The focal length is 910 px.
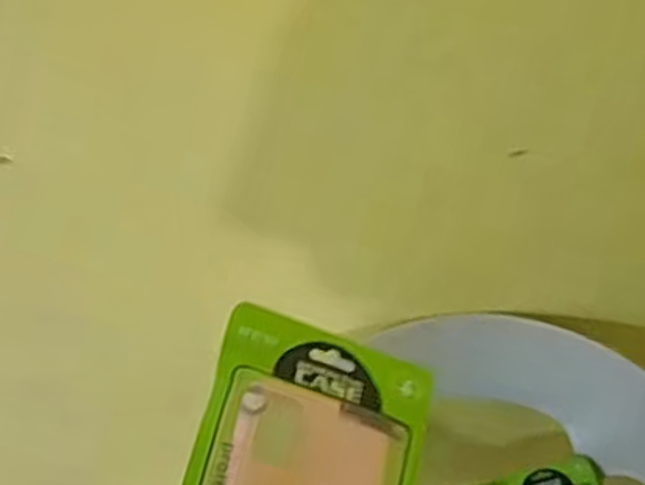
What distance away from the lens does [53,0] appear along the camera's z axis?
1.176 metres

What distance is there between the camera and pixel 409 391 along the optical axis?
48.2 cm

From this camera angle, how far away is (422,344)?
3.227 feet

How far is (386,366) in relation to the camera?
49.1cm

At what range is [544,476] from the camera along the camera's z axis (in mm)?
1052

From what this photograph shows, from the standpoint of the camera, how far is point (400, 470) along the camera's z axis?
451 millimetres

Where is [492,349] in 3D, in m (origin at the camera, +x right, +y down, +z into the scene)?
(0.184, 0.118, 0.981)

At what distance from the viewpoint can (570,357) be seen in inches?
38.24

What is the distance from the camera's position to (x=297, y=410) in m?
0.445

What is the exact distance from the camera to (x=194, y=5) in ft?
4.229
